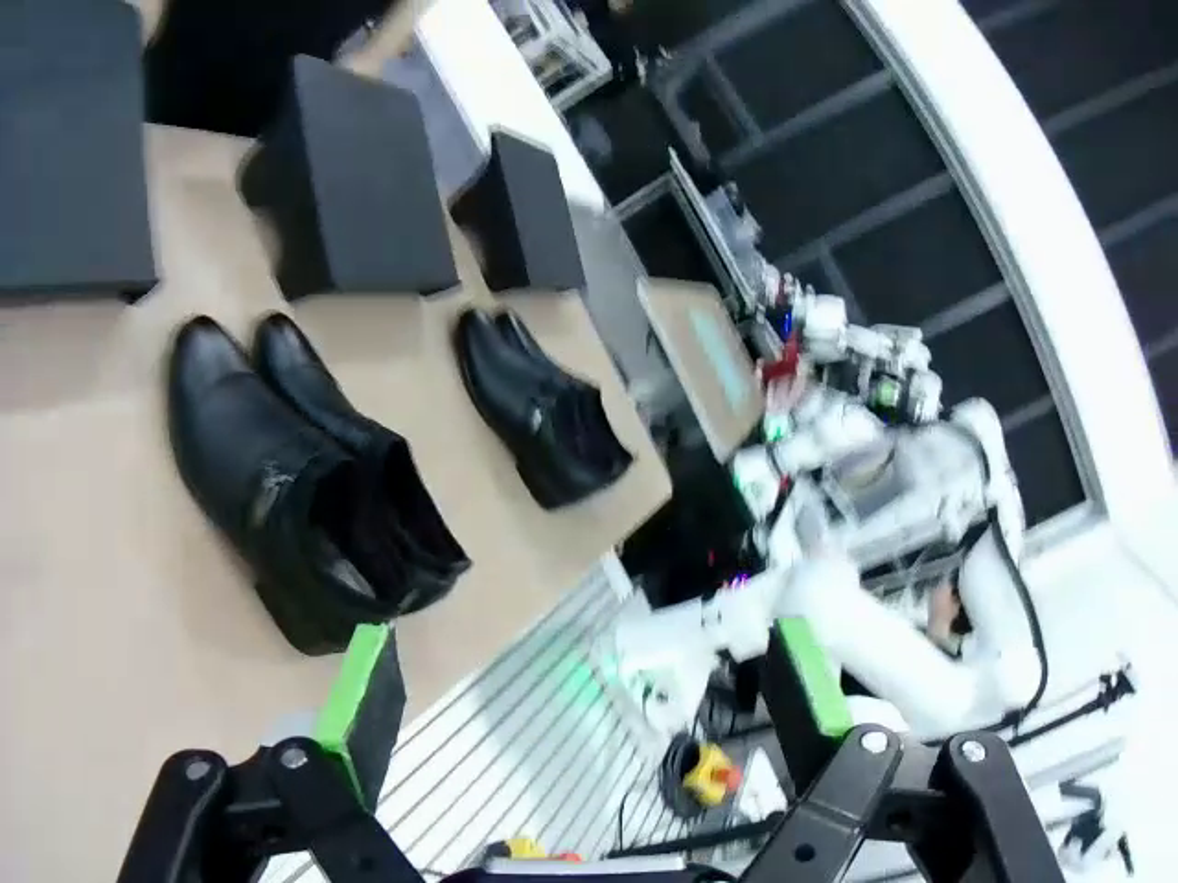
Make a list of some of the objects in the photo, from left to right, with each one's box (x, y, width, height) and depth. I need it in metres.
1. black leather shoe: [167, 316, 234, 339], 0.398 m
2. black box: [239, 55, 219, 245], 0.570 m
3. black leather shoe: [252, 313, 219, 300], 0.490 m
4. black box: [451, 131, 134, 160], 0.902 m
5. black leather shoe: [453, 309, 158, 201], 0.760 m
6. black leather shoe: [493, 309, 140, 173], 0.804 m

